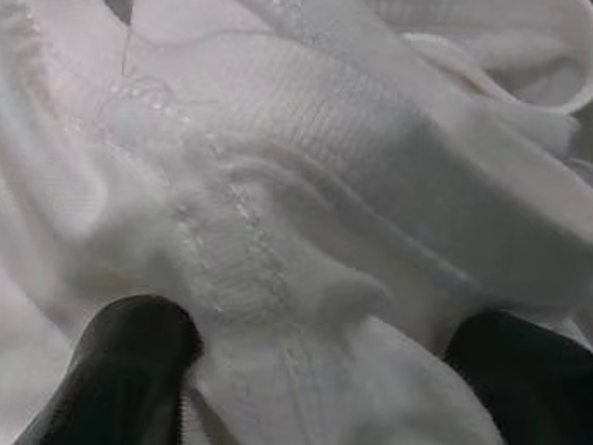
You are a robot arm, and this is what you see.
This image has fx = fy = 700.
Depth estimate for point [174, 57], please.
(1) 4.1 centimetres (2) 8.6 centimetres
2
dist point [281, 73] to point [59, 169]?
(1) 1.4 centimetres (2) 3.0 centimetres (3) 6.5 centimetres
2
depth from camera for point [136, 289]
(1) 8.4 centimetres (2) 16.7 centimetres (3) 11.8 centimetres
1
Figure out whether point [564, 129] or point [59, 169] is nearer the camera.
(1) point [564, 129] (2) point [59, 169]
2
